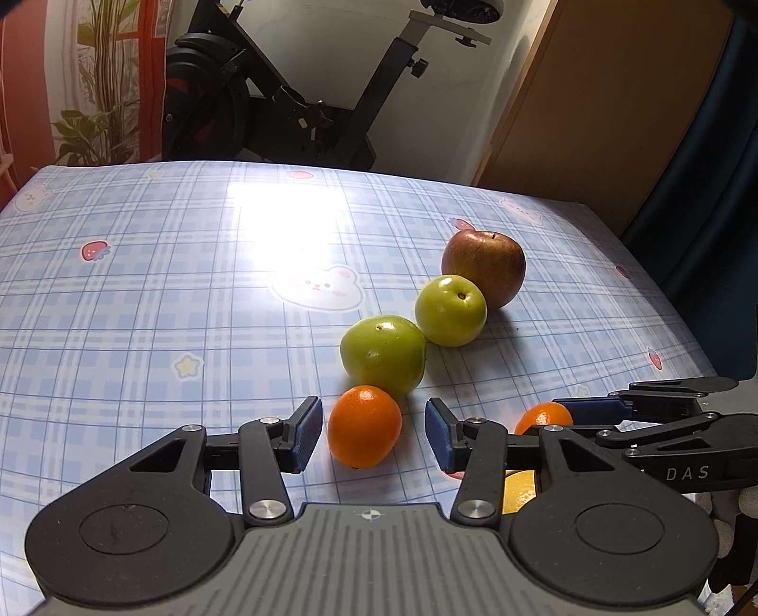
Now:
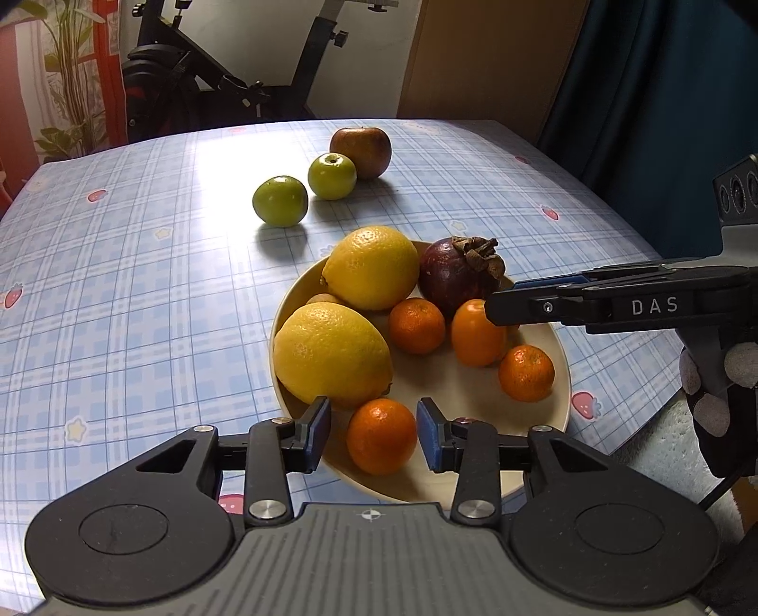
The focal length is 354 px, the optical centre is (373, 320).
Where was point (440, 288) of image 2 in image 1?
hidden
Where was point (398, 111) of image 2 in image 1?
[482, 172]
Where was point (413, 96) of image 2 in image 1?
[504, 160]
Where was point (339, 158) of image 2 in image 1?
[468, 289]
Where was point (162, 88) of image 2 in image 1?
[209, 86]
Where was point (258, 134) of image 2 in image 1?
[328, 190]
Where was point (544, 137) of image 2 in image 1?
[631, 232]
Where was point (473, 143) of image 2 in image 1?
[576, 243]
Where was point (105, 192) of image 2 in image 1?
[106, 245]
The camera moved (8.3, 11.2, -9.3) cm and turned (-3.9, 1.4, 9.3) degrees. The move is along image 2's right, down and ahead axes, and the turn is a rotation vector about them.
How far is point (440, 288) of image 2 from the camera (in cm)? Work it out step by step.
Same point in image 1: hidden, so can't triangulate
Estimated depth ~ 23.0 cm
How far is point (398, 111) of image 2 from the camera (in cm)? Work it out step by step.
Same point in image 1: (482, 172)
Lens distortion: too large to triangulate
Estimated depth ~ 65.2 cm
